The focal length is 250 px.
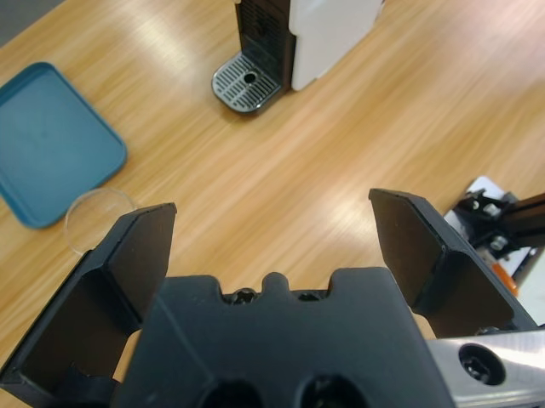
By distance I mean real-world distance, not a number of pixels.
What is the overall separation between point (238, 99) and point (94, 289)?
332 mm

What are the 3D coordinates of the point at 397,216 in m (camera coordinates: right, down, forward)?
(0.049, -0.002, 0.103)

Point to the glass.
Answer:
[98,217]

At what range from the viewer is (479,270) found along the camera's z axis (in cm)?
7.0

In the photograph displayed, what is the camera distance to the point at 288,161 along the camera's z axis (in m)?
0.357

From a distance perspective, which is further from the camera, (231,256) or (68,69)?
(68,69)

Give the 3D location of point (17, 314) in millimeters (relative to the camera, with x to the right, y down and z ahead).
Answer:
(-330, 120, 309)

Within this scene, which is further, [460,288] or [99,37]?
[99,37]

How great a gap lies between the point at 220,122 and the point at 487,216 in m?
0.373

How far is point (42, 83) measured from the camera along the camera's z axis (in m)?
0.372

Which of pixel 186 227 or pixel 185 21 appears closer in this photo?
pixel 186 227

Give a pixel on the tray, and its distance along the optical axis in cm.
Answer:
[47,140], 35.4 cm

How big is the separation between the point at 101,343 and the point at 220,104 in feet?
1.195

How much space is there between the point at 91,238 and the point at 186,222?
123 millimetres

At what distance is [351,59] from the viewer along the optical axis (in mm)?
393

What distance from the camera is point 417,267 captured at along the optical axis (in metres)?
0.089

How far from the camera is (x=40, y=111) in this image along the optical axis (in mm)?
363

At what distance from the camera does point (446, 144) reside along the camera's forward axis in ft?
1.202

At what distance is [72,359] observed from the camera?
2.54 inches
